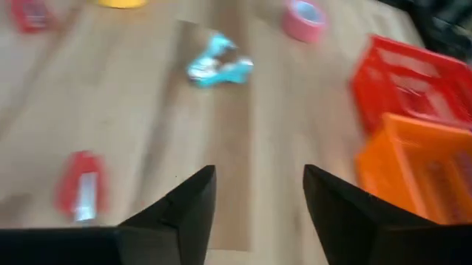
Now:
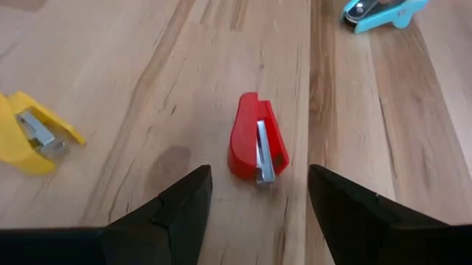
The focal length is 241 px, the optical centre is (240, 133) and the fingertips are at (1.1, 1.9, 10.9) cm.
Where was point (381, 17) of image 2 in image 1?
[217, 76]
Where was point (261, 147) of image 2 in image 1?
[81, 194]
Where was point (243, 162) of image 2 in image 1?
[64, 209]
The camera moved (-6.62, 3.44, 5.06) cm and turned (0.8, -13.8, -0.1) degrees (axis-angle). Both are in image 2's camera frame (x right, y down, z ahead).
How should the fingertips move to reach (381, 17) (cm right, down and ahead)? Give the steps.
Match in image 1: (217, 76)
Lens distortion: small
With the camera's turn undone = (217, 76) rotated by (-0.8, 13.8, 0.1) degrees = (275, 79)
Shift in x = 275 - 381 = -106 px
Pixels from centre = 275 - 240 = 35 px
Depth = (focal length * move right - pixels from centre * move ahead) / shift = (241 * (-6.62) - 35 * 5.06) / (-106) = (-1595.42 - 177.1) / (-106) = -1772.52 / (-106) = 16.7 cm
Right of the camera ≈ 9.9 cm
Down from the camera ≈ -8.2 cm
Offset = (right, down, depth) - fingertips = (9.9, -8.2, 16.7) - (1.1, 1.9, 10.9) = (8.8, -10.1, 5.8) cm
If I closed now, would that point be between the fingertips? no
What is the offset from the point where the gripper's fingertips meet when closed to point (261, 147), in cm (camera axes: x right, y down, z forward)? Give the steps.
Match in image 1: (81, 194)
Lens distortion: small
With the camera's turn undone = (81, 194) rotated by (-0.8, 13.8, 0.1) degrees = (154, 190)
Shift in x = 154 - 261 = -107 px
Pixels from centre = 154 - 240 = -86 px
Depth = (focal length * move right - pixels from centre * move ahead) / shift = (241 * (-6.62) - (-86) * 5.06) / (-107) = (-1595.42 - (-435.16)) / (-107) = -1160.26 / (-107) = 10.8 cm
Right of the camera = (x - centre x) * depth / focal length = (261 - 240) * 10.8 / 241 = 0.9 cm
Down from the camera = (y - centre y) * depth / focal length = (147 - 133) * 10.8 / 241 = 0.6 cm
Offset = (right, down, depth) - fingertips = (0.9, 0.6, 10.8) - (1.1, 1.9, 10.9) = (-0.2, -1.3, -0.1) cm
If I closed now, would that point be between the fingertips? maybe
